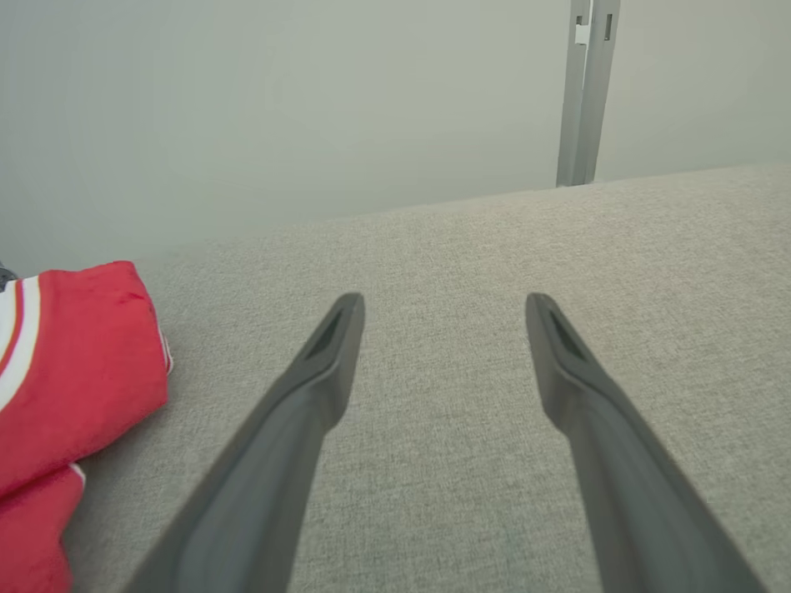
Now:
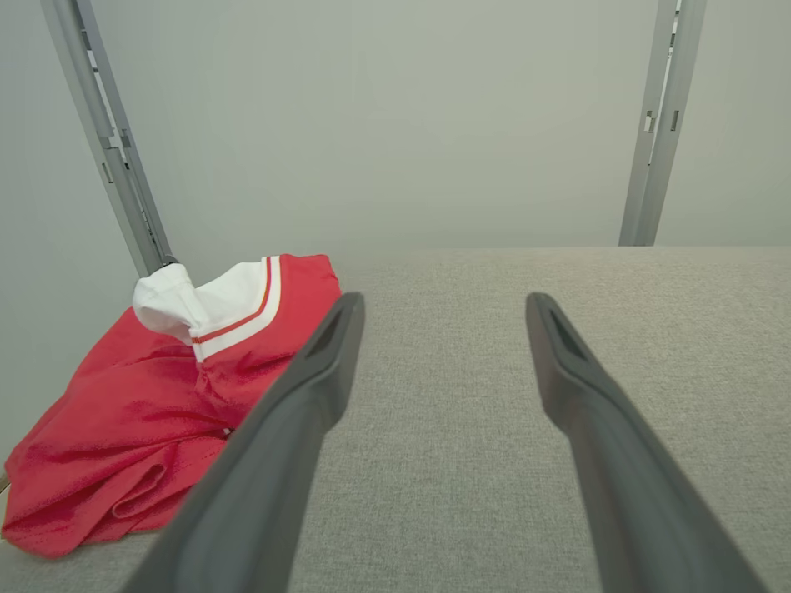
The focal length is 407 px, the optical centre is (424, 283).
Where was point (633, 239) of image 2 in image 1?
[572, 167]
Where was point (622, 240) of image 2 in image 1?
[560, 170]
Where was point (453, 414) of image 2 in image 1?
[355, 534]
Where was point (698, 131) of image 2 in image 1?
[634, 38]
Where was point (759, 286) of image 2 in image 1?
[753, 220]
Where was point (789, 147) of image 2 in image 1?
[731, 51]
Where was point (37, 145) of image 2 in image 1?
out of view
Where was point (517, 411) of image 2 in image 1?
[465, 506]
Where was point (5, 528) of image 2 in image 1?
out of view
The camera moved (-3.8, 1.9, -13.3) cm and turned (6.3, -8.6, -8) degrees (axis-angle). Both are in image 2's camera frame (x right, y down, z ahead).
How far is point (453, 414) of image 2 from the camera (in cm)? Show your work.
Match in image 1: (355, 534)
Lens distortion: small
Corrected for the turn = (355, 534) rotated by (-6.3, 8.6, 8) degrees = (375, 585)
Disparity in y = 585 - 414 = 171 px
Pixels from centre = 585 - 283 = 302 px
Depth = (focal length * move down - pixels from centre * move ahead) / disparity = (407 * 1.9 - 302 * (-13.3)) / 171 = (773.3 - (-4016.6)) / 171 = 4789.9 / 171 = 28.0 cm
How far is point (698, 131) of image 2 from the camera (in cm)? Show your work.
Match in image 1: (634, 38)
Lens distortion: small
Corrected for the turn = (634, 38) rotated by (-6.3, 8.6, 8) degrees = (735, 111)
Disparity in x = 735 - 698 = 37 px
Pixels from centre = 735 - 424 = 311 px
Depth = (focal length * move right - pixels from centre * move ahead) / disparity = (407 * (-3.8) - 311 * (-13.3)) / 37 = (-1546.6 - (-4136.3)) / 37 = 2589.7 / 37 = 70.0 cm
